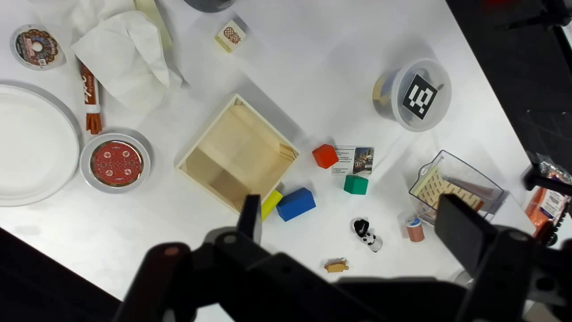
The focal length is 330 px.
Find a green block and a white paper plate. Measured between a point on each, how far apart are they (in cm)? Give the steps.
Green block: at (356, 182), depth ≈ 57.5 cm
White paper plate: at (38, 141), depth ≈ 42.1 cm
Gap across the image ≈ 44.5 cm
Depth gap = 57.5 − 42.1 = 15.4 cm
Total distance = √(gap across the image² + depth gap²) = √(44.5² + 15.4²) = 47.1 cm
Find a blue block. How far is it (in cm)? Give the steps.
Pixel: (296, 202)
Edge pixels: (278, 212), (312, 195)
Size in pixels = √((312 − 278)² + (212 − 195)²) = 38 px
Physical size ≈ 6.4 cm
Distance from the camera = focal length × physical size / size in pixels = 330 × 6.4 / 38 = 55.6 cm
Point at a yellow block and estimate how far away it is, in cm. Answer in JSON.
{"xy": [275, 197], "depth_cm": 52.6}
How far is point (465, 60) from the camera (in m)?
0.64
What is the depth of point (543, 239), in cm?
82.5
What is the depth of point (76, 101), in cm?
42.9
